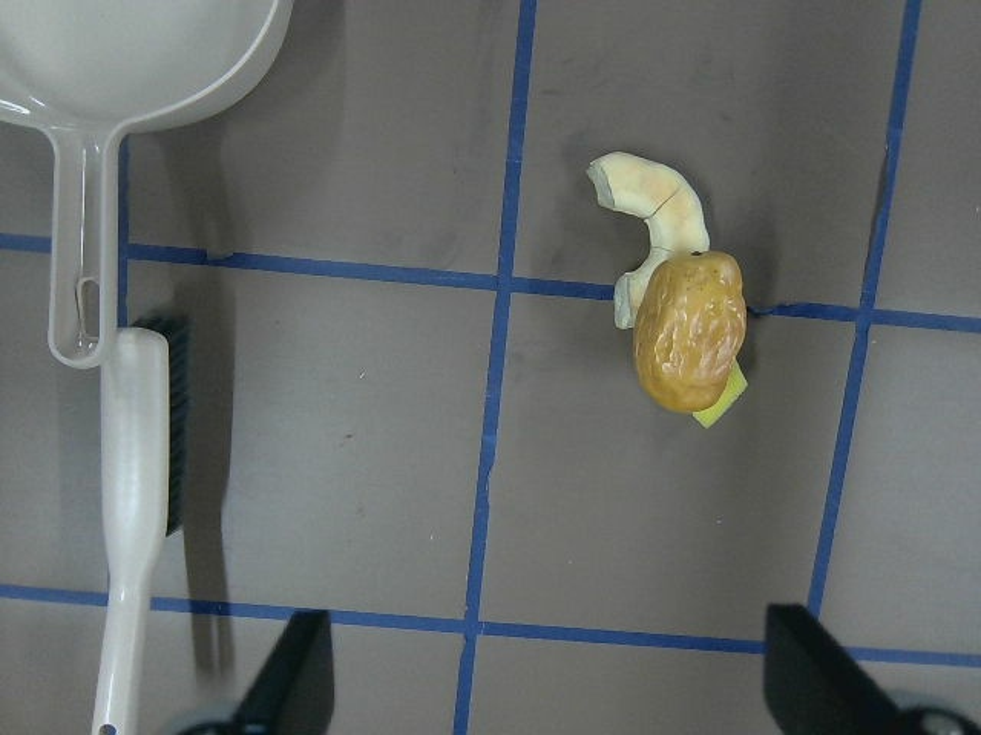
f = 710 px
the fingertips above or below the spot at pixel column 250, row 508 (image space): below
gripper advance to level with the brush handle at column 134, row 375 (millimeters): 241
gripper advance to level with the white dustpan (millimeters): 286
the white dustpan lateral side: left
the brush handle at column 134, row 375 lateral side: left
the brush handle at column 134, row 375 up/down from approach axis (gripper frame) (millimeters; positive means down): -29
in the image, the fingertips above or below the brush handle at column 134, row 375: below
